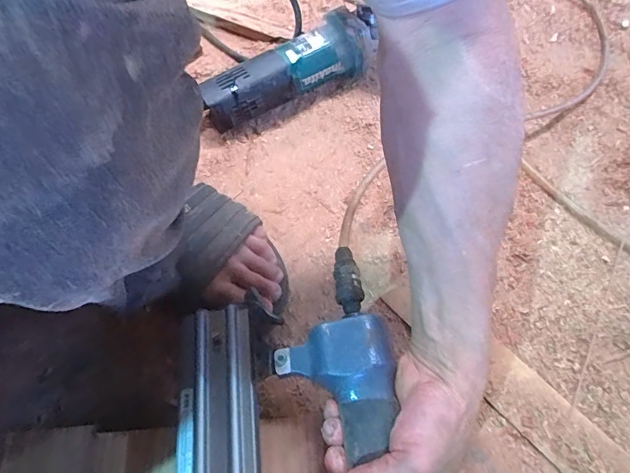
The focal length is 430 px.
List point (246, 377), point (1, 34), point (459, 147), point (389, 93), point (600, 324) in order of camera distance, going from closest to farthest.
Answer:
point (1, 34)
point (459, 147)
point (389, 93)
point (246, 377)
point (600, 324)

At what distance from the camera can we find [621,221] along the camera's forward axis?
44.2 centimetres

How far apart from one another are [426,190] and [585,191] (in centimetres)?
31.9

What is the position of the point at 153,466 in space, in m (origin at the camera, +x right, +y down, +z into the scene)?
(-0.131, 0.189, 0.366)

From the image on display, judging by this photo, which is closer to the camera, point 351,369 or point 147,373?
point 351,369

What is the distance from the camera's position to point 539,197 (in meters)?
0.47

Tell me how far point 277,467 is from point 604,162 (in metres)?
0.49

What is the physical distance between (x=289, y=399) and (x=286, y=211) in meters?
0.20

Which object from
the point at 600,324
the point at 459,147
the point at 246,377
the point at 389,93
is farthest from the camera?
the point at 600,324

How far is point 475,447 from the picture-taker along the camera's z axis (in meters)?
0.35

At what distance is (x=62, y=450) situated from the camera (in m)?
0.38

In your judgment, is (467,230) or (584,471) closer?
(467,230)

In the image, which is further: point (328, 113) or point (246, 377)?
point (328, 113)

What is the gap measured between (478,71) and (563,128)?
366 mm

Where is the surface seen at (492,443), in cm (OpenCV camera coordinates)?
(15.6, 18.0, 35.6)

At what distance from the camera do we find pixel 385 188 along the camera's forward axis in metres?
0.50

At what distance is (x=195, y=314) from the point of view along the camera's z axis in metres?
0.37

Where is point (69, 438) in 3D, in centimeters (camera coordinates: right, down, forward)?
(-20.4, 16.9, 38.0)

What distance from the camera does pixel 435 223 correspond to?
0.27 m

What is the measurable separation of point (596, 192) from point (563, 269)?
0.394 ft

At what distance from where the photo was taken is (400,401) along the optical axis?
30.2 centimetres

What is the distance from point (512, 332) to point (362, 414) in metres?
0.19

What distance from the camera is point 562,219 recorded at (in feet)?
1.48
